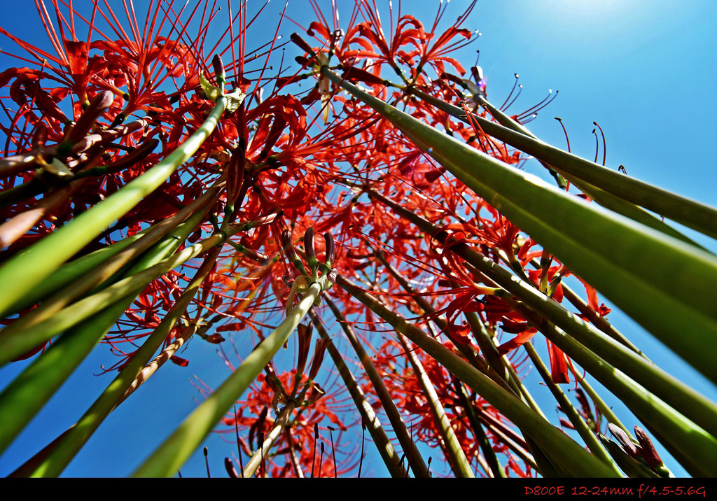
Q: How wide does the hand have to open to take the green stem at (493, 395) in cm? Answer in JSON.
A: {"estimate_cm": 1.1}
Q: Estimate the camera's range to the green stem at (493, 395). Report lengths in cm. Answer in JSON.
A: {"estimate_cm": 26.4}
